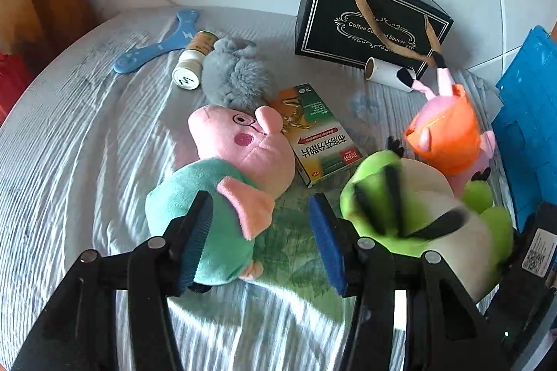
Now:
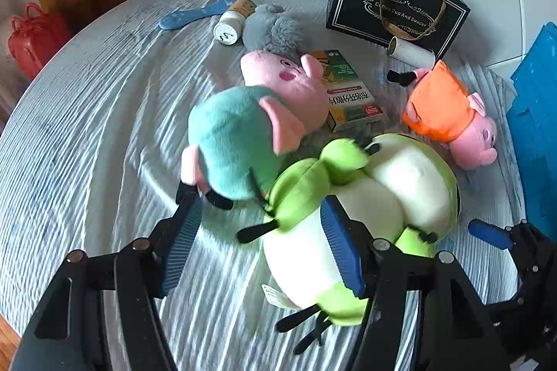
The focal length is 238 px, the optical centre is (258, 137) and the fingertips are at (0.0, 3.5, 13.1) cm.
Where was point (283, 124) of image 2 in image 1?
[249, 206]
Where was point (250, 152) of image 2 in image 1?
[217, 246]
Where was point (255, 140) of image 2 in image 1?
[222, 232]
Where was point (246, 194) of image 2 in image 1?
[224, 281]
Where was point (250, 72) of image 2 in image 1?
[201, 138]
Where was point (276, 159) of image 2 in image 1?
[249, 242]
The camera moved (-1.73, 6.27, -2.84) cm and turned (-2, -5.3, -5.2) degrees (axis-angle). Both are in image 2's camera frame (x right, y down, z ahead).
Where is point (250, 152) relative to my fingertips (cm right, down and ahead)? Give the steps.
Match in image 1: (217, 246)
Lens distortion: too large to triangulate
Depth by eye ≈ 20.1 cm
Right of the camera = (x - centre x) × depth / focal length = (250 - 258) × 20.1 / 238 = -0.7 cm
Down from the camera = (y - centre y) × depth / focal length = (152 - 137) × 20.1 / 238 = 1.3 cm
Offset = (right, down, depth) - fingertips = (-0.7, 1.3, 20.1) - (0.0, 3.5, 13.1) = (-0.7, -2.2, 7.0) cm
Would the fingertips close on that exact spot? no
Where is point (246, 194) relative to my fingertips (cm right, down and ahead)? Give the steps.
Match in image 1: (224, 281)
Lens distortion: too large to triangulate
Depth by eye ≈ 20.4 cm
Right of the camera = (x - centre x) × depth / focal length = (246 - 258) × 20.4 / 238 = -1.0 cm
Down from the camera = (y - centre y) × depth / focal length = (194 - 137) × 20.4 / 238 = 4.9 cm
Offset = (right, down, depth) - fingertips = (-1.0, 4.9, 20.4) - (0.0, 3.5, 13.1) = (-1.0, 1.4, 7.3) cm
Would the fingertips close on that exact spot? no
